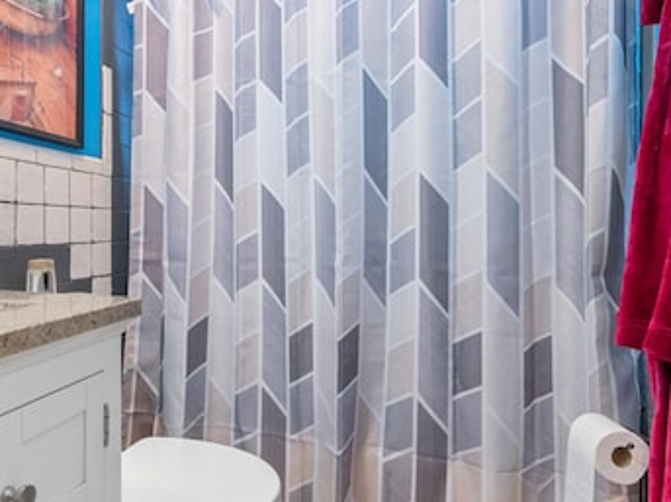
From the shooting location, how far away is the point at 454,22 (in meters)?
1.61

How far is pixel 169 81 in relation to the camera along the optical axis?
176cm

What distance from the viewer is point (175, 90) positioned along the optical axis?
175 cm

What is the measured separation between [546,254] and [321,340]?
0.64m

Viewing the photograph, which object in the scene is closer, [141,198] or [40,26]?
[40,26]

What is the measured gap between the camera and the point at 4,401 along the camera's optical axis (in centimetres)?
66

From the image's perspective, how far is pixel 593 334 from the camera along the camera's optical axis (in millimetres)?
1512

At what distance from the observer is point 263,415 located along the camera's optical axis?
174cm

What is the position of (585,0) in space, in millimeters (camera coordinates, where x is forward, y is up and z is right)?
(1536, 633, 614)

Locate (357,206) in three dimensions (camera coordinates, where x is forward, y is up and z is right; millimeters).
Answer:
(1654, 130, 50)

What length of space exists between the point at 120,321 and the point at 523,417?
1153mm

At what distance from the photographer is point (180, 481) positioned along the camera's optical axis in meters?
1.28

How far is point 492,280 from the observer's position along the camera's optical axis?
1595mm

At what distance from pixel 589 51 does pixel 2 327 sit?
1.47 metres

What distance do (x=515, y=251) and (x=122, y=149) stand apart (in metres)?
1.26

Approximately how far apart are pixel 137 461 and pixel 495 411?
0.94 metres

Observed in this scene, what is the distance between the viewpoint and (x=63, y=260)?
1513 mm

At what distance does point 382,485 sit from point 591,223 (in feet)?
2.97

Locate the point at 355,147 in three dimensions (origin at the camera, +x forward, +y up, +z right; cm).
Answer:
(166, 30, 5)

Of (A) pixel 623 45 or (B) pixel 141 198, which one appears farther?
(B) pixel 141 198
